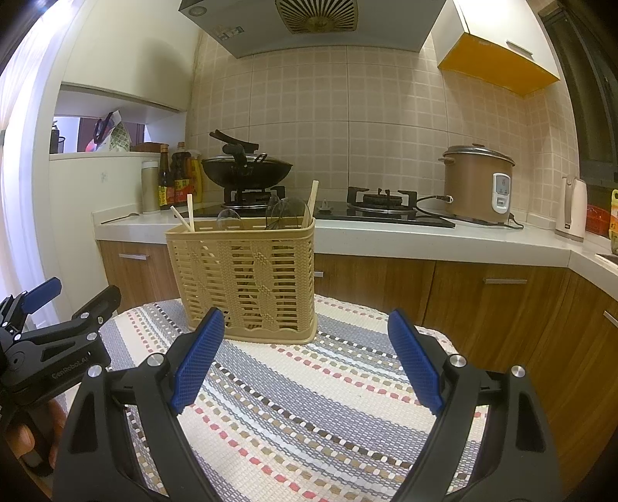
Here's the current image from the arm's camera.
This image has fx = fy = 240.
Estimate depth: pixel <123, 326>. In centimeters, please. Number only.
28.5
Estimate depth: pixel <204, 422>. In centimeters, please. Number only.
16.0
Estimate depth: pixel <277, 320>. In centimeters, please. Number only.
27.4
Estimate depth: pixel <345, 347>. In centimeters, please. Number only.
26.9
